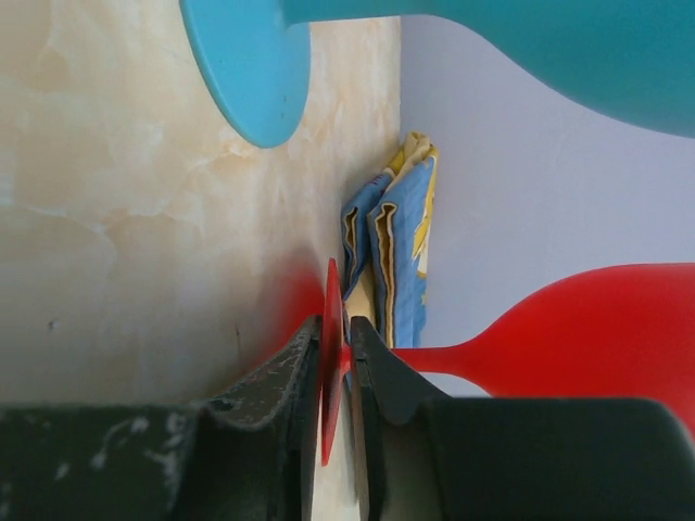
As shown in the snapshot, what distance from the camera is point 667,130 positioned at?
10.1 cm

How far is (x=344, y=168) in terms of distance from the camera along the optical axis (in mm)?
210

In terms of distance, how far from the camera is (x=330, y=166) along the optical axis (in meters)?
0.19

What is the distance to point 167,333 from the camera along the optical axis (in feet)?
0.30

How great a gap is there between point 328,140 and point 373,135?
88 millimetres

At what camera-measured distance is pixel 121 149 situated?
7.7 centimetres

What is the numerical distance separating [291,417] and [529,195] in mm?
386

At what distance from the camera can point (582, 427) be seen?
3.3cm

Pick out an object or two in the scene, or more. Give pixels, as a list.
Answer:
- teal wine glass (244,65)
- red wine glass (608,326)

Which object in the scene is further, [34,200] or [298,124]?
[298,124]

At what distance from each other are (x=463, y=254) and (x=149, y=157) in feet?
1.24

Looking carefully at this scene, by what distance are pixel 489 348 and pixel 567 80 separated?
77 mm

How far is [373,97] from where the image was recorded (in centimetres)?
26.1

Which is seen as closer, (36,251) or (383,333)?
(36,251)

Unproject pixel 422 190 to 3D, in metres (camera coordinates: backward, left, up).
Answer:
(-0.300, -0.053, 0.052)

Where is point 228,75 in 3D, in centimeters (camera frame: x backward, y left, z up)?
(-10.5, 3.0, 4.7)

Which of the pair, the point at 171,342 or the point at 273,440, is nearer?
the point at 273,440

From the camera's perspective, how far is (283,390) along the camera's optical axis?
8.3 centimetres
